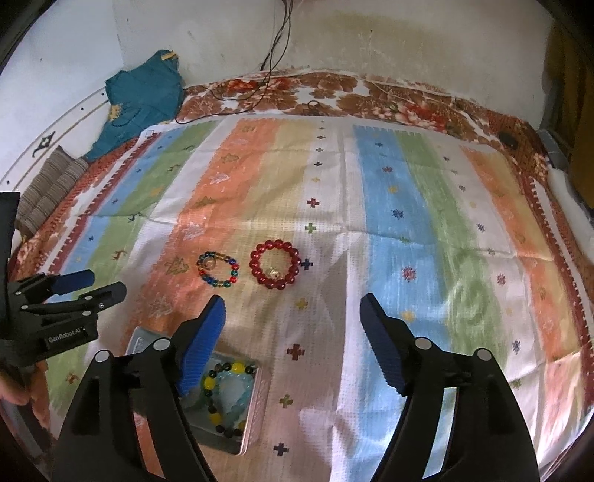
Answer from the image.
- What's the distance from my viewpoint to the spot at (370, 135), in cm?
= 51.8
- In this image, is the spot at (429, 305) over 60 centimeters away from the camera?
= no
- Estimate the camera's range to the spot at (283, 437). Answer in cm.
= 16.7
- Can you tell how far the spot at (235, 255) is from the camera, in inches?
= 12.4
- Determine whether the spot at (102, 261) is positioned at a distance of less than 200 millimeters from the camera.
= no
